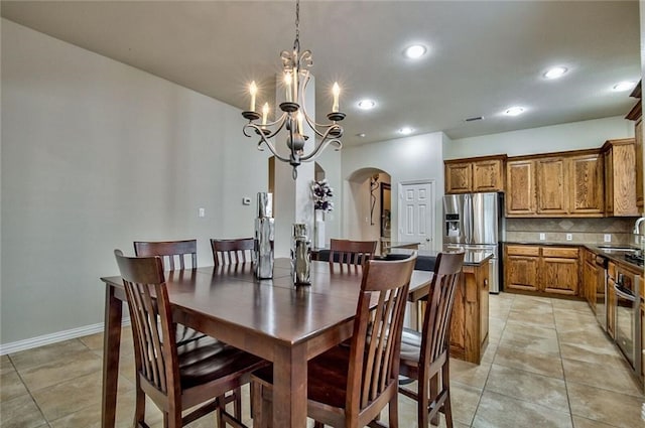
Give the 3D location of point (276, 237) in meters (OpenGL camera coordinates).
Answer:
(-0.51, -0.26, -3.39)

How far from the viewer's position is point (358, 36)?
2654 mm

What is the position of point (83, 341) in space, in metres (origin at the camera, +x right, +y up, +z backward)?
(-2.18, -1.17, -2.79)

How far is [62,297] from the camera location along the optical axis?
281 cm

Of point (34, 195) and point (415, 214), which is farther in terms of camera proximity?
point (415, 214)

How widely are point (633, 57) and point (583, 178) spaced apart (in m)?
2.15

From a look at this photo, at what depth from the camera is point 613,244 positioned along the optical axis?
4.63 m

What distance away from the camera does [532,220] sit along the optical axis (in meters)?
5.30

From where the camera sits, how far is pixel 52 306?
2750 mm

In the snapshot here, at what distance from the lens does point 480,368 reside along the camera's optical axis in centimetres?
239

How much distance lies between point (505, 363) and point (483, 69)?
2844mm

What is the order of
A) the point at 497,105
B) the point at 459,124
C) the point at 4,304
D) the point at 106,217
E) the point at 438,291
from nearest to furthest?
the point at 438,291 → the point at 4,304 → the point at 106,217 → the point at 497,105 → the point at 459,124

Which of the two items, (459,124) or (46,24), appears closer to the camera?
(46,24)

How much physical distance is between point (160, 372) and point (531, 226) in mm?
5965

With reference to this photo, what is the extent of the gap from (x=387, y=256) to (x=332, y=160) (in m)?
4.27

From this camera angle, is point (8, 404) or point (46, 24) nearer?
point (8, 404)

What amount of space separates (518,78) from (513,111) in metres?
1.16

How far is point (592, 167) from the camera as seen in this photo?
4582 mm

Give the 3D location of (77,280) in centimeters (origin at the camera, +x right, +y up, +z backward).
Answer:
(-231, -63, -288)

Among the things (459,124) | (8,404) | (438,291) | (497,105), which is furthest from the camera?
(459,124)

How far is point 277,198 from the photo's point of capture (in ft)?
11.2

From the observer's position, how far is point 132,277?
108 centimetres

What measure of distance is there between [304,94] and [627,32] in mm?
2868
